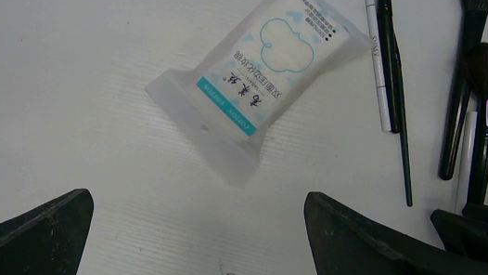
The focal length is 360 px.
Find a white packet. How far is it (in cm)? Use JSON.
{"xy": [224, 103], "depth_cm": 29.2}
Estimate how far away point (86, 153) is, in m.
0.328
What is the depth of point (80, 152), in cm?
32.8
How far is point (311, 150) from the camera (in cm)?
32.6
